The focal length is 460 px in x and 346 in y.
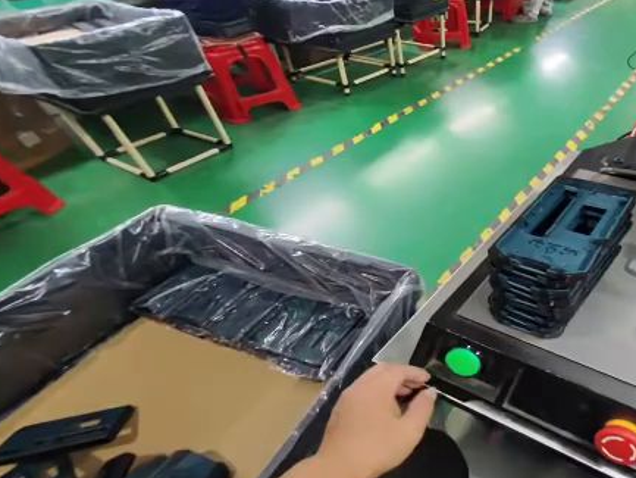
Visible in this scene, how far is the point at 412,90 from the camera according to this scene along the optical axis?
259.7 centimetres

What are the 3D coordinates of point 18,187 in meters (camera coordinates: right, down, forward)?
(-1.052, -0.273, 2.097)

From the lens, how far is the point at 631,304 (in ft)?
1.332

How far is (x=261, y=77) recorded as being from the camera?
2.525 metres

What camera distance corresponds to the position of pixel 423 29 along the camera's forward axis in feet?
10.084

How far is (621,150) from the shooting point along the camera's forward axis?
607 mm

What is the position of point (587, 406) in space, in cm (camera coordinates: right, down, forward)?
(23.1, 19.6, 37.8)

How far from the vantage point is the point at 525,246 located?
319 millimetres

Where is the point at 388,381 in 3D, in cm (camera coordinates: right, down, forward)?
(6.6, 16.9, 43.7)

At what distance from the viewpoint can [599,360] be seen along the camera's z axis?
1.232 ft

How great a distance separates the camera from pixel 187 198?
2.126 meters

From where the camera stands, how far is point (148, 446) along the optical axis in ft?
2.492
